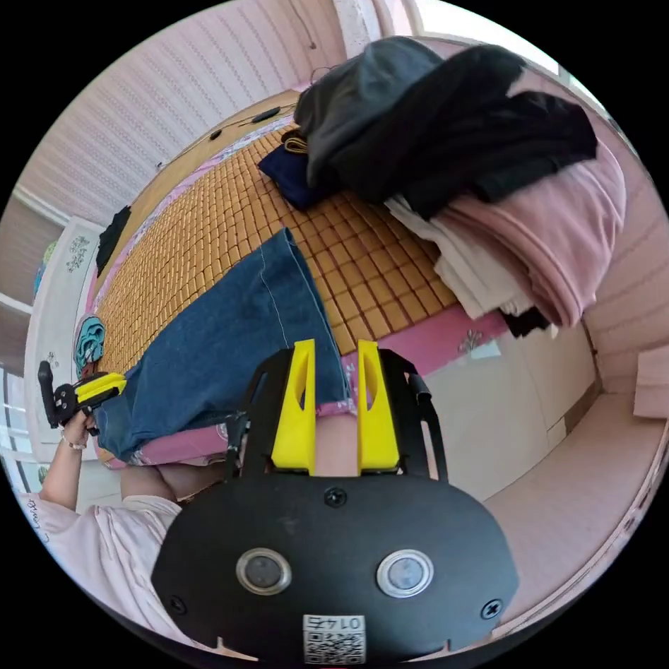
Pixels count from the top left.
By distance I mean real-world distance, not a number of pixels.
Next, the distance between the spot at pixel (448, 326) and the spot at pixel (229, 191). 64.4cm
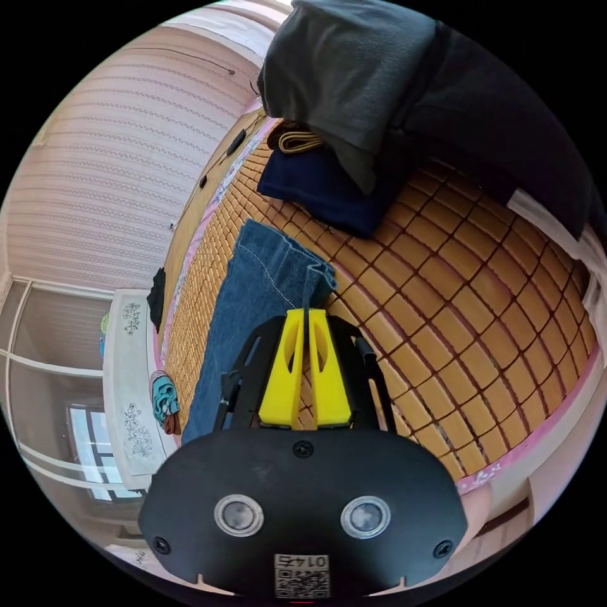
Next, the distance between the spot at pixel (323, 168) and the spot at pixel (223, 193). 58.3cm
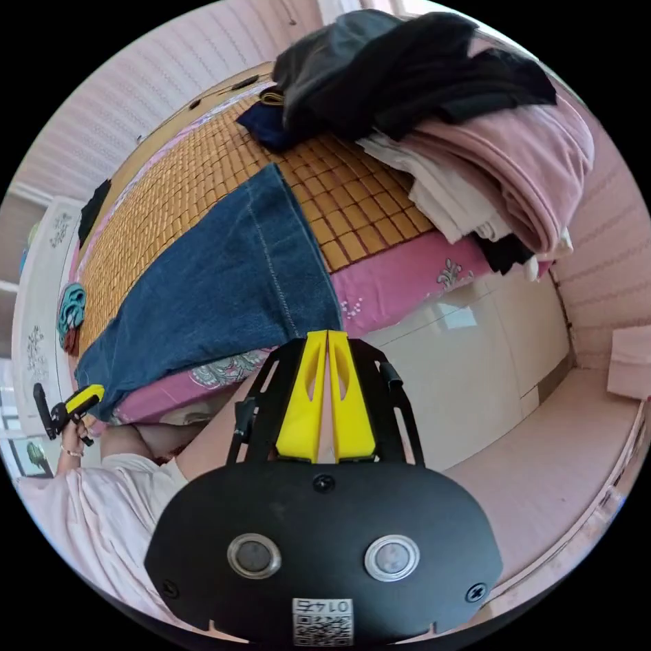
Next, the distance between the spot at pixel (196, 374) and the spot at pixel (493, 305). 110.6cm
